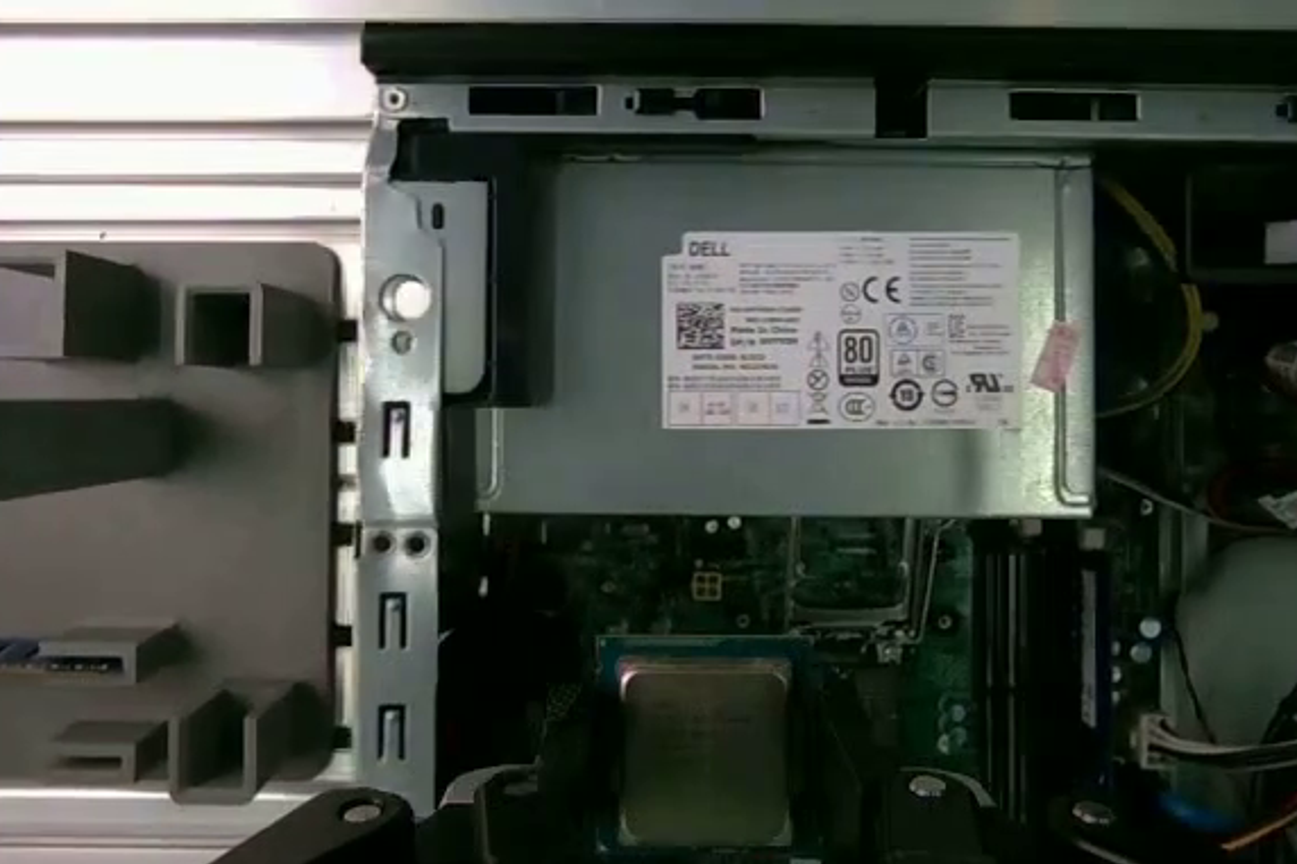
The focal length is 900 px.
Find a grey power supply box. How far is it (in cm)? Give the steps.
Position in the image: (792, 334)
Opposite edges: (552, 329), (1092, 333)
Span in the image = √((1092 - 552)² + (333 - 329)²) = 540 px
Real span ≈ 11.6 cm
Distance = focal length · real span / span in the image = 900 · 11.6 / 540 = 19.3 cm
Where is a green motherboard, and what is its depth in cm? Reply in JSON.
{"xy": [701, 590], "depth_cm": 32.5}
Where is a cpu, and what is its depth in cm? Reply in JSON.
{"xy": [701, 747], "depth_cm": 14.9}
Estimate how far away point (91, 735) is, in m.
0.324
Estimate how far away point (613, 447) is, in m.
0.193
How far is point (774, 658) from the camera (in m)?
0.151
